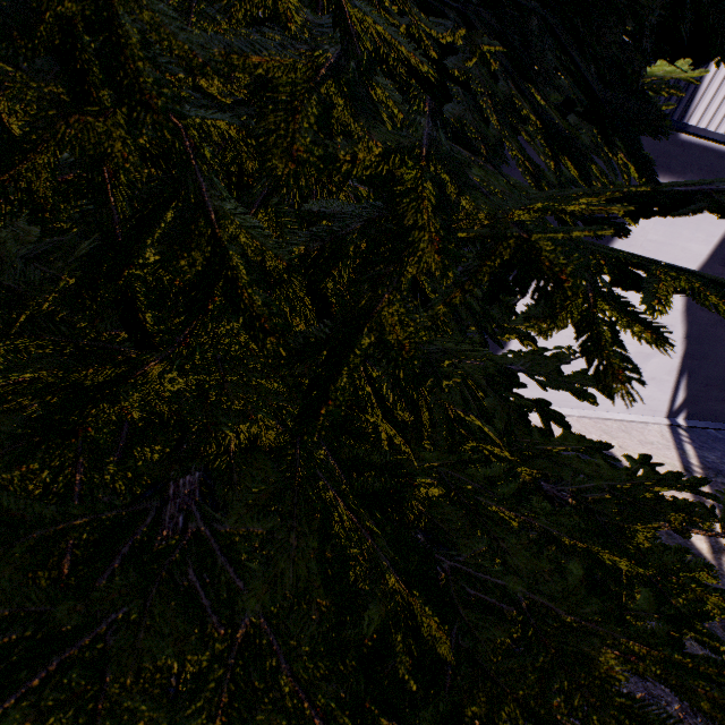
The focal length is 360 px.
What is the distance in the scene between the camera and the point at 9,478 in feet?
2.39

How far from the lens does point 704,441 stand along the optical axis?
8039 mm

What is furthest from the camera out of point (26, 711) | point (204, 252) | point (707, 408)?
point (707, 408)

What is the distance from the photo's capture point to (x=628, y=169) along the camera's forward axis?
1948 millimetres

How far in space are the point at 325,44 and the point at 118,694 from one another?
1393 millimetres

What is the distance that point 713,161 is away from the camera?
534 centimetres

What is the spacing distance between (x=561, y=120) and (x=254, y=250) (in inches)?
69.9

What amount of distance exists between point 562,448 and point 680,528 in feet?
2.23

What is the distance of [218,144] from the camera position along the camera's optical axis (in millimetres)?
1190

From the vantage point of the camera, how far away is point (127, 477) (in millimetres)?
840

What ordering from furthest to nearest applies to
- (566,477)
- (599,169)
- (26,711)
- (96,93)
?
(566,477) → (599,169) → (96,93) → (26,711)

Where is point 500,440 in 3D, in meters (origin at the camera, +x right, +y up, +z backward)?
(0.79, -0.45, -2.08)

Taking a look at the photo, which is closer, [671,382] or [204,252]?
[204,252]

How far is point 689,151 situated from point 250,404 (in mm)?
7272

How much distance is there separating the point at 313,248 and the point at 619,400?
9152 mm

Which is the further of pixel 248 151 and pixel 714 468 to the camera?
pixel 714 468

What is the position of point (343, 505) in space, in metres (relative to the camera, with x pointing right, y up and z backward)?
(-0.05, -0.38, -0.97)

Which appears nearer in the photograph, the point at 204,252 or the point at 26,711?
the point at 26,711

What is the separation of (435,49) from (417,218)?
979 mm

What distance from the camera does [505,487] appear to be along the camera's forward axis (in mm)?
1435

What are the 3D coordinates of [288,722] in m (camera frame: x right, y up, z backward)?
(-0.11, -0.53, -0.54)

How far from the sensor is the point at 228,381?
1.10 meters

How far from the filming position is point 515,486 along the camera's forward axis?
4.81 ft
